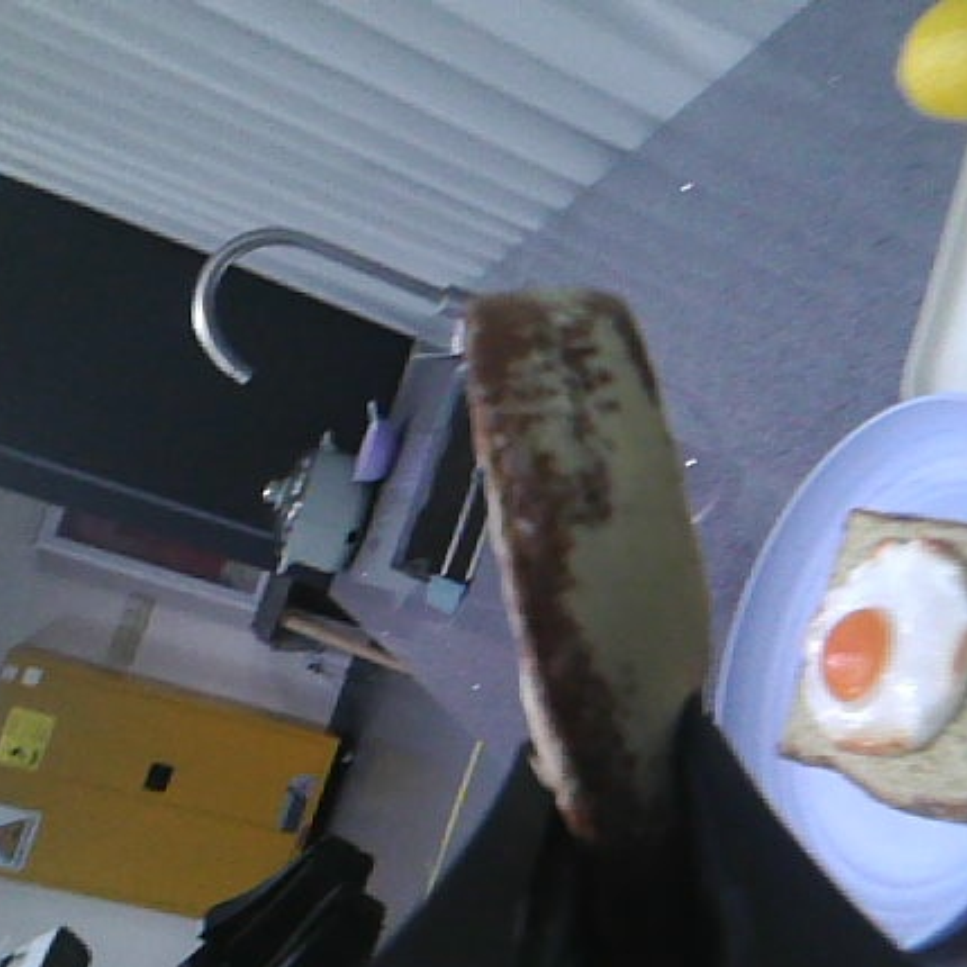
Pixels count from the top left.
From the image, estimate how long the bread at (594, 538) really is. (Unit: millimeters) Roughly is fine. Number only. 50
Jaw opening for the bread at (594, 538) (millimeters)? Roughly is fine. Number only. 18
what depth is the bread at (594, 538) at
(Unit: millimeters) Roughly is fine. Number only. 93
